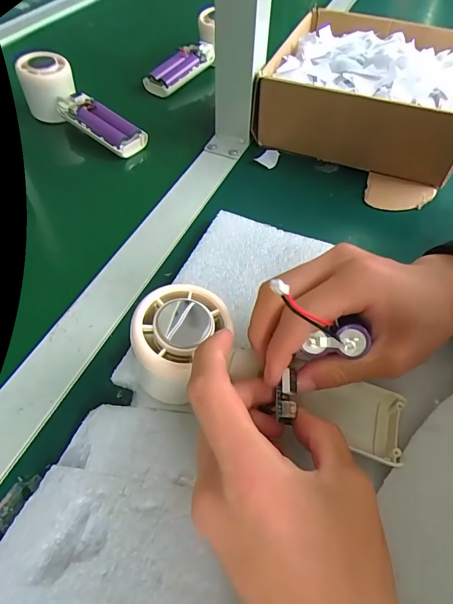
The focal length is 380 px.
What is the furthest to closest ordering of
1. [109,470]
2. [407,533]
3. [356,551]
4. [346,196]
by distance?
[346,196]
[109,470]
[407,533]
[356,551]

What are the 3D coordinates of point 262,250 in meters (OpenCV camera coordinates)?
(0.030, -0.042, 0.313)

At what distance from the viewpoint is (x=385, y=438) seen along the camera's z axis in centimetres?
22.4

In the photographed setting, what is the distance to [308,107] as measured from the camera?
1.186ft

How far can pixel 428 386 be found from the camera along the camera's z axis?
24.6 centimetres

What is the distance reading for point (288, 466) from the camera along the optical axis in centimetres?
14.4

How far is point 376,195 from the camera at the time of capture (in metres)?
0.368

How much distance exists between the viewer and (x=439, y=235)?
358mm

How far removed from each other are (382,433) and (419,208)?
23.8cm

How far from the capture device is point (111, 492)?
20.5 cm

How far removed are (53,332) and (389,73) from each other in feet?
1.267

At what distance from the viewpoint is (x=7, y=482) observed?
0.217 metres

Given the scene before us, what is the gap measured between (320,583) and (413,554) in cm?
8.4

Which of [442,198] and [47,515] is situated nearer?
[47,515]

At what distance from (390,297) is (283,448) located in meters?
0.096

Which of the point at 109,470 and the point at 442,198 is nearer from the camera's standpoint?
the point at 109,470

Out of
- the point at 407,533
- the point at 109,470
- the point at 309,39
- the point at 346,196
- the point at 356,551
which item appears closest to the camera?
the point at 356,551

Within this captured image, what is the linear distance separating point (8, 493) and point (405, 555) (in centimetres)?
21.2

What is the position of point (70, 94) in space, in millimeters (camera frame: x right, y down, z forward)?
(-175, -233, 425)

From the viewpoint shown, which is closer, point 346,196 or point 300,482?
point 300,482

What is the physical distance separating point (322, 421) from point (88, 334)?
175 mm

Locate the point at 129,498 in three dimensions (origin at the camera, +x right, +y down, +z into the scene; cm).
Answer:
(-5.3, 10.6, 20.5)

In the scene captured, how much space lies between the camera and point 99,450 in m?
0.218
